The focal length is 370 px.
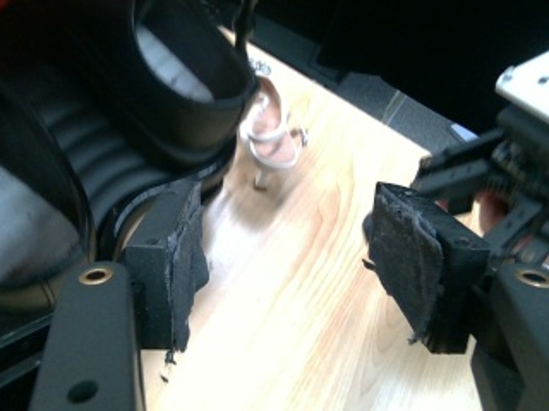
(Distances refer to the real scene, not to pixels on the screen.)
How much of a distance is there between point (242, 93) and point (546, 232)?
203 mm

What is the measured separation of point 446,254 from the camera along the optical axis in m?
0.076

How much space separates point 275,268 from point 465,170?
0.686 feet

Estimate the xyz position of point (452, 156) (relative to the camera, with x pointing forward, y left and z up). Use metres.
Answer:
(0.257, -0.119, 0.033)

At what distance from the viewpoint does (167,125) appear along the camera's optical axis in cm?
25.4

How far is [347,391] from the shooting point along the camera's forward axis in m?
0.348

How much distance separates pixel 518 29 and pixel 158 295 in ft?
4.260

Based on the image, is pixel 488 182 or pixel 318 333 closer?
pixel 488 182

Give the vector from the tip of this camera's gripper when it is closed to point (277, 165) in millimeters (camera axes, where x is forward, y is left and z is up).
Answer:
(265, 1, 43)

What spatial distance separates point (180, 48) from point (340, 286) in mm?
279

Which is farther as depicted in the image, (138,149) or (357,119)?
(357,119)

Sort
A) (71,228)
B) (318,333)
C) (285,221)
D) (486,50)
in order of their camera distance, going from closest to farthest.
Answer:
1. (71,228)
2. (318,333)
3. (285,221)
4. (486,50)

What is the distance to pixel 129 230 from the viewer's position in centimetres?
25.9

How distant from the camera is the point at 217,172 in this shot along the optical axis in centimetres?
30.8

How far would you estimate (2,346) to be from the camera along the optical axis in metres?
0.061

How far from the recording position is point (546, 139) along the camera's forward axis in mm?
194

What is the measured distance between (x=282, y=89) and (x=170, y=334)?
1.656 ft

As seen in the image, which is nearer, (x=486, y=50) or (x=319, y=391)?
(x=319, y=391)

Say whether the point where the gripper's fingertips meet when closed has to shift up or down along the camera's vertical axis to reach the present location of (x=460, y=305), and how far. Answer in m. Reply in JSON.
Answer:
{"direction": "down", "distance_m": 0.019}

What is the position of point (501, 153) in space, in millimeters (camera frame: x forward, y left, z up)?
(238, -140, 32)

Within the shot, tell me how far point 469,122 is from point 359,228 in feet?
3.570

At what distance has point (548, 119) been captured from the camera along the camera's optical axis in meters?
0.191

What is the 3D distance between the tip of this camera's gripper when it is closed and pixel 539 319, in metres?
0.066

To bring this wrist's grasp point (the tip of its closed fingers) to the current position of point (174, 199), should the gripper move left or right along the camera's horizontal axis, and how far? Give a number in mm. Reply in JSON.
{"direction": "left", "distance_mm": 28}

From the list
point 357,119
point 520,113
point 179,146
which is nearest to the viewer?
point 520,113

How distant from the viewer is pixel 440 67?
122.5 cm

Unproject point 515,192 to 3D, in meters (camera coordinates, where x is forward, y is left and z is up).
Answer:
(0.235, -0.146, 0.008)
